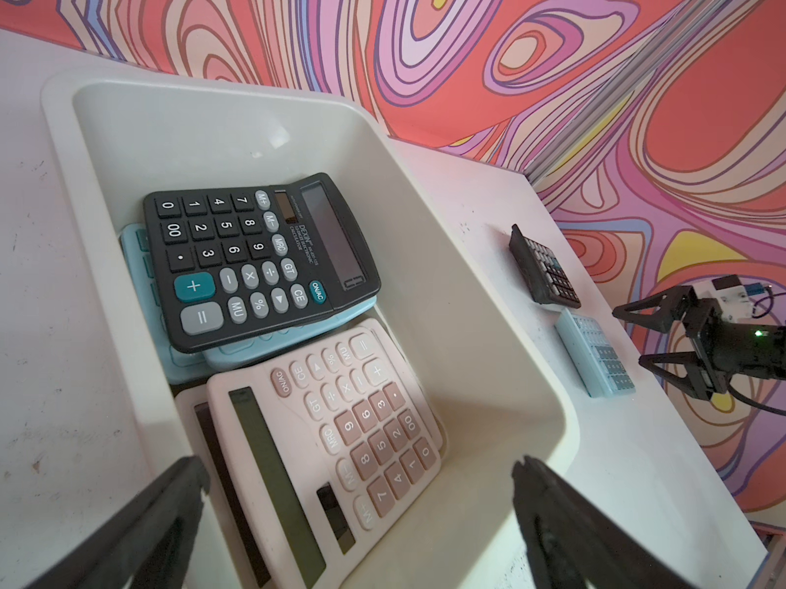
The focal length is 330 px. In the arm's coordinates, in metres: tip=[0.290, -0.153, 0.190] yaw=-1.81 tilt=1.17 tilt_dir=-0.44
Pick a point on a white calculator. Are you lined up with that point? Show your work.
White calculator: pixel (329, 436)
Going straight down, the gripper lands at: (274, 512)
Gap right in the picture ~ 0.032 m
Gap up in the picture ~ 0.040 m
Picture right, in the arm's axes = (cos(yaw), sin(yaw)) = (cos(-1.81), sin(-1.81)) = (-0.237, -0.972)
Picture up, in the arm's axes = (-sin(yaw), cos(yaw)) = (0.972, -0.237)
Move = gap right * picture right + gap up * picture up = 0.032 * (-0.237, -0.972) + 0.040 * (0.972, -0.237) = (0.031, -0.041) m
New position = tip + move = (0.290, -0.153) + (0.031, -0.041) = (0.321, -0.194) m
Distance to move = sqrt(0.031**2 + (-0.041)**2) = 0.051 m
Lined up (within 0.02 m)? 0.051 >= 0.02, so no
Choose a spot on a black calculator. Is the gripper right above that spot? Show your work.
Black calculator: pixel (263, 263)
Going straight down, the gripper lands at: (274, 512)
Gap right in the picture ~ -0.030 m
Gap up in the picture ~ 0.138 m
Picture right, in the arm's axes = (cos(yaw), sin(yaw)) = (cos(-1.81), sin(-1.81)) = (-0.237, -0.972)
Picture up, in the arm's axes = (-sin(yaw), cos(yaw)) = (0.972, -0.237)
Move = gap right * picture right + gap up * picture up = -0.030 * (-0.237, -0.972) + 0.138 * (0.972, -0.237) = (0.141, -0.004) m
New position = tip + move = (0.290, -0.153) + (0.141, -0.004) = (0.431, -0.157) m
Distance to move = sqrt(0.141**2 + (-0.004)**2) = 0.141 m
Lined up (within 0.02 m)? 0.141 >= 0.02, so no
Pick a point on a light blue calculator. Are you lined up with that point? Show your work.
Light blue calculator: pixel (185, 366)
Going straight down, the gripper lands at: (274, 512)
Gap right in the picture ~ -0.061 m
Gap up in the picture ~ 0.072 m
Picture right, in the arm's axes = (cos(yaw), sin(yaw)) = (cos(-1.81), sin(-1.81)) = (-0.237, -0.972)
Picture up, in the arm's axes = (-sin(yaw), cos(yaw)) = (0.972, -0.237)
Move = gap right * picture right + gap up * picture up = -0.061 * (-0.237, -0.972) + 0.072 * (0.972, -0.237) = (0.084, 0.042) m
New position = tip + move = (0.290, -0.153) + (0.084, 0.042) = (0.374, -0.111) m
Distance to move = sqrt(0.084**2 + 0.042**2) = 0.094 m
Lined up (within 0.02 m)? 0.094 >= 0.02, so no
